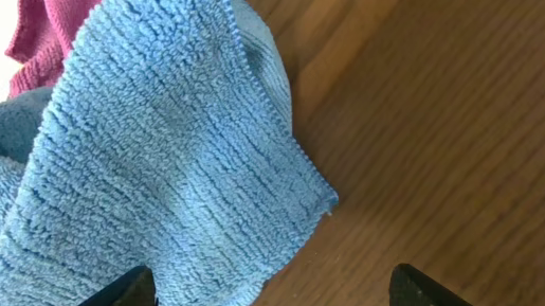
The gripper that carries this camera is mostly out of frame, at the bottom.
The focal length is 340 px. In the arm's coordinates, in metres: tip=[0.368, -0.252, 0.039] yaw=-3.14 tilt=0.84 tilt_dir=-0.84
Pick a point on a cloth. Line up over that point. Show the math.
Cloth: at (145, 168)
Going straight down, the gripper lands at: (343, 272)
Error right in the picture ≈ -0.051 m
Error up in the picture ≈ 0.038 m
Picture right, in the arm's axes = (cos(yaw), sin(yaw)) = (cos(-3.14), sin(-3.14)) = (-1.000, -0.002)
Picture up, in the arm's axes = (-sin(yaw), cos(yaw)) = (0.002, -1.000)
Move = error right · picture right + error up · picture up = -0.051 · (-1.000, -0.002) + 0.038 · (0.002, -1.000) = (0.051, -0.038) m
Target = tip + move = (0.368, -0.252) + (0.051, -0.038) = (0.419, -0.290) m
Distance to move = √(0.051² + (-0.038)²) = 0.064 m
Already lined up (within 0.02 m)? 0.064 ≥ 0.02, so no
